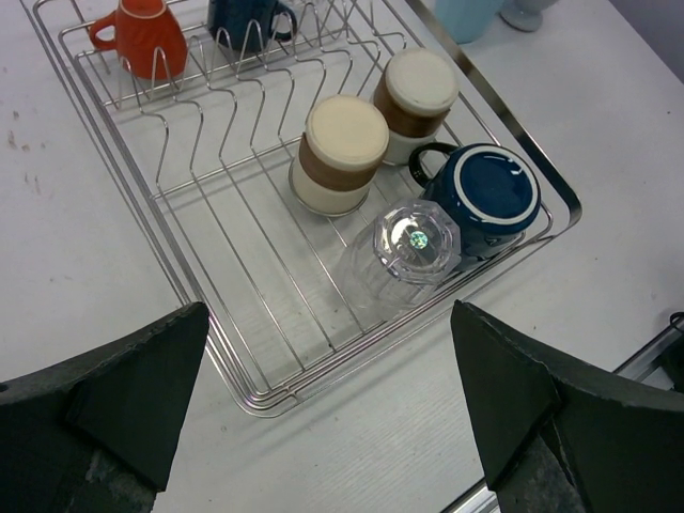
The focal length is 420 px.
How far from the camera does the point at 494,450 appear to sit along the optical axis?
0.359 ft

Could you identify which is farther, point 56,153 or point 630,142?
point 630,142

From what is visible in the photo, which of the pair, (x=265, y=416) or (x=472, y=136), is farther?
(x=472, y=136)

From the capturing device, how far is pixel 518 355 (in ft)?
0.318

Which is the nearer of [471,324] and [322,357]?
[471,324]

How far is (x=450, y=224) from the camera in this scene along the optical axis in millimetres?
303

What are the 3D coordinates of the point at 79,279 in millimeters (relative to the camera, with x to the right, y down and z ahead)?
(-227, 16, 347)

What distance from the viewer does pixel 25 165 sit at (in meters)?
0.371

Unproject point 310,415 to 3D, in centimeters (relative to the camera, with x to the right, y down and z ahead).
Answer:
(-3.2, 13.0, 34.7)

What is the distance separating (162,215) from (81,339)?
122 millimetres

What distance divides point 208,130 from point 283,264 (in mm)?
159

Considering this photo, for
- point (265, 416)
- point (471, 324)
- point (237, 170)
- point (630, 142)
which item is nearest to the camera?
point (471, 324)

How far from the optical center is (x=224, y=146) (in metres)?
0.412

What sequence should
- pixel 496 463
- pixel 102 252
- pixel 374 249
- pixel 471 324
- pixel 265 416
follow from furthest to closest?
pixel 102 252, pixel 265 416, pixel 374 249, pixel 471 324, pixel 496 463

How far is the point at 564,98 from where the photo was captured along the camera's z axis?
21.14 inches

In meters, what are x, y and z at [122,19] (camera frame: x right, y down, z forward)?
(-0.196, -0.208, 0.356)

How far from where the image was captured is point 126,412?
94 millimetres

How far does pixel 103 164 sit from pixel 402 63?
0.287 m

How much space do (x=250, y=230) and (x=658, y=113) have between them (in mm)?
573

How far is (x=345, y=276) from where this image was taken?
35.9 cm

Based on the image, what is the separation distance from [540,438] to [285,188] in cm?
35.6

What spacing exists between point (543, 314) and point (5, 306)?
48.3cm

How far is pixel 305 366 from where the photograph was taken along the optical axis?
1.176 feet
